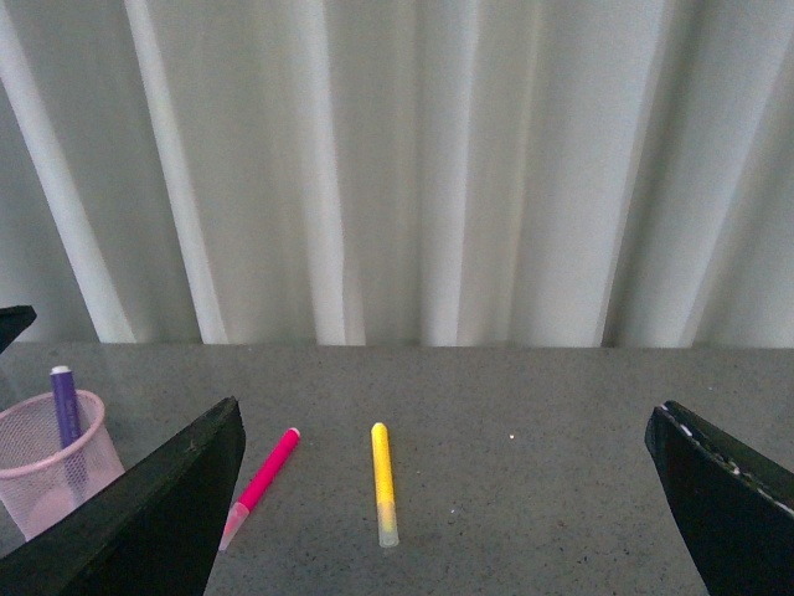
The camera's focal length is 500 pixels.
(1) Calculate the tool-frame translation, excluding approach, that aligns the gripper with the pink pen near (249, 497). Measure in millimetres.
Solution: Left: 136 millimetres / down: 288 millimetres
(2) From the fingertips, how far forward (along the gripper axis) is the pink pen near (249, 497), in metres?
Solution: 0.208 metres
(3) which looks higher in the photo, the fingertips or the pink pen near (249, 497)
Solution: The fingertips
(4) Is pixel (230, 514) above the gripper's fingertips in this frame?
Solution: No
